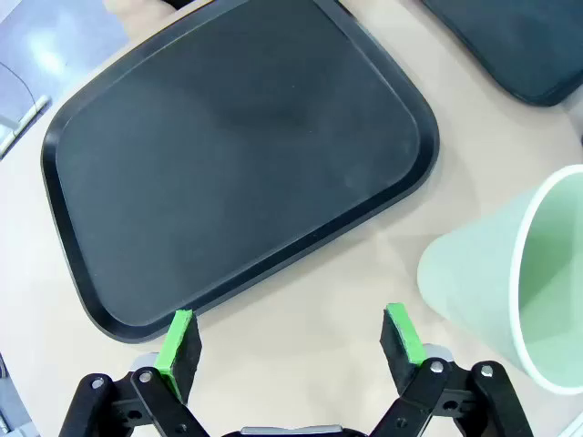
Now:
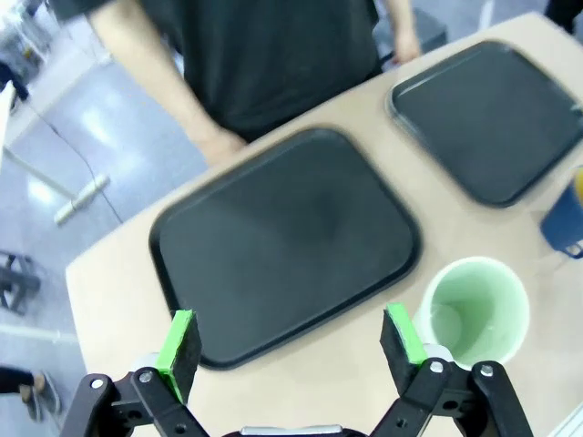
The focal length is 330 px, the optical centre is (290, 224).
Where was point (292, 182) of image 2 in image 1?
[235, 52]
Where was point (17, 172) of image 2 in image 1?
out of view
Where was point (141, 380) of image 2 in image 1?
on the gripper
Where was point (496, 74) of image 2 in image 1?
out of view
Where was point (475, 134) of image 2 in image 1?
[494, 9]
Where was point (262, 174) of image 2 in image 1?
[192, 45]
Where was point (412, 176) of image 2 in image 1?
[414, 47]
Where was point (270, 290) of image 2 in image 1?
[200, 214]
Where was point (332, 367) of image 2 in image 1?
[300, 333]
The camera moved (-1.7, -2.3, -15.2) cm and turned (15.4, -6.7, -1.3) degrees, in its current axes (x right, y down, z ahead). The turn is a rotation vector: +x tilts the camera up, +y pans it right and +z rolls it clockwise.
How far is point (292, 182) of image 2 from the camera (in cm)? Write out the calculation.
Same point in image 1: (235, 52)
Lens distortion: too large to triangulate
Depth by eye ≈ 46.8 cm
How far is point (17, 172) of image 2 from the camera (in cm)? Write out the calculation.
Same point in image 1: out of view, so can't triangulate
Depth by eye ≈ 217.2 cm
